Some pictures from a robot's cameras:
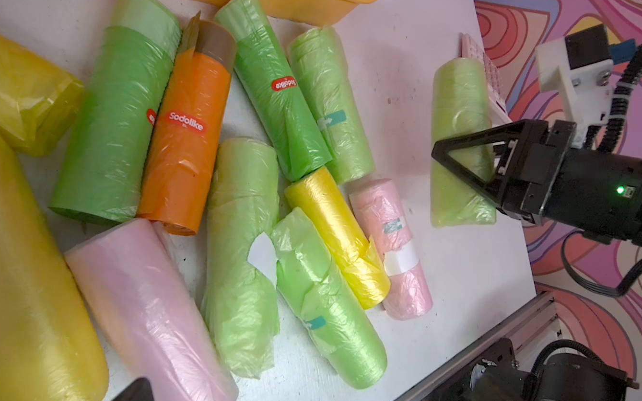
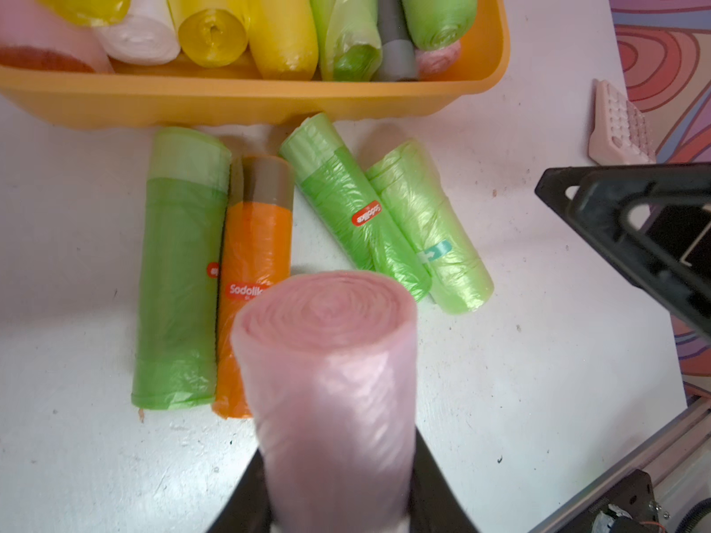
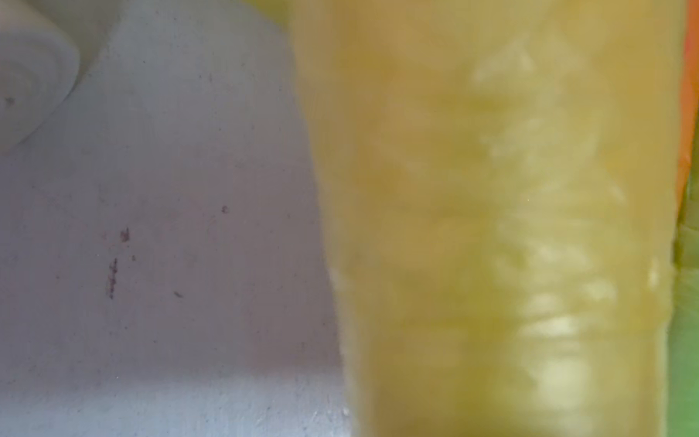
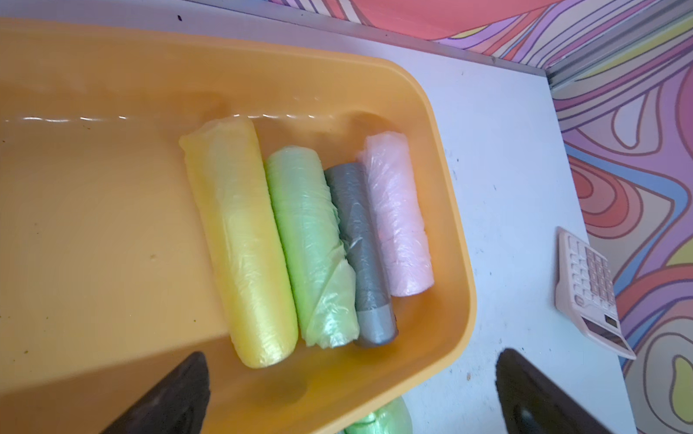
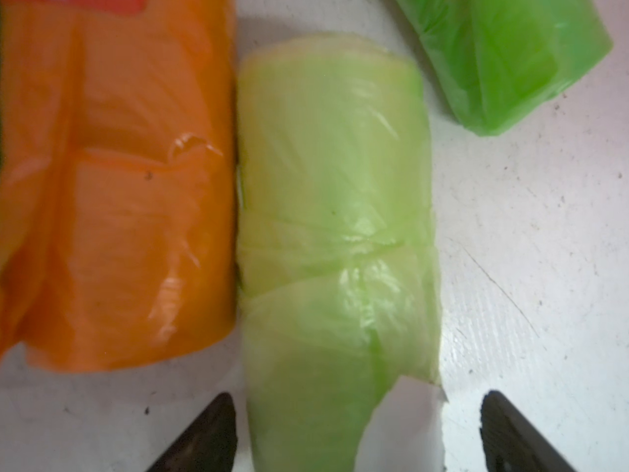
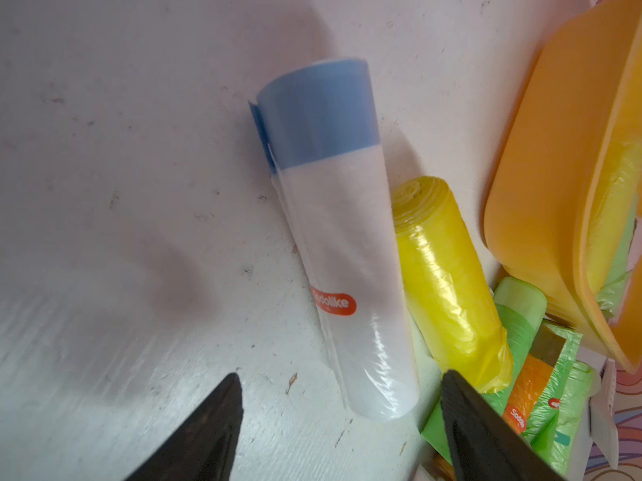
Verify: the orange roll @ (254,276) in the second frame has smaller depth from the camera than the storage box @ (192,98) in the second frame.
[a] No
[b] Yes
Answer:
a
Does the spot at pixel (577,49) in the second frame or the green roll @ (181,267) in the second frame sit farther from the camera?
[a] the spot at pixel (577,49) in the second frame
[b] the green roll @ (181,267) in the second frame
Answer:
a
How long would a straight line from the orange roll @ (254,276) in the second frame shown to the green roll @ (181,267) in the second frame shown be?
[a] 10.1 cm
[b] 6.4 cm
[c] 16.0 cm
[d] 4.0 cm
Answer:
d
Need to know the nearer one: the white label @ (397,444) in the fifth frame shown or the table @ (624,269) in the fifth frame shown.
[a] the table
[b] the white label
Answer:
b
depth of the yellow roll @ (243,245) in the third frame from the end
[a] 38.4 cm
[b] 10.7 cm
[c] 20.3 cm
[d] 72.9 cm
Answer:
c
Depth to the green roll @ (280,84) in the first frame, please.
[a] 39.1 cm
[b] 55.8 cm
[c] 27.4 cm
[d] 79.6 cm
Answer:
c
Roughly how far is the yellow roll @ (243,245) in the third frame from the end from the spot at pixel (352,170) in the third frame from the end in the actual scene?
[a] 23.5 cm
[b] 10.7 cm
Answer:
b
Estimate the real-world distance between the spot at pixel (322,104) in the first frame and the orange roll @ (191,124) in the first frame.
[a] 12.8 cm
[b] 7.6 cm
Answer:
a
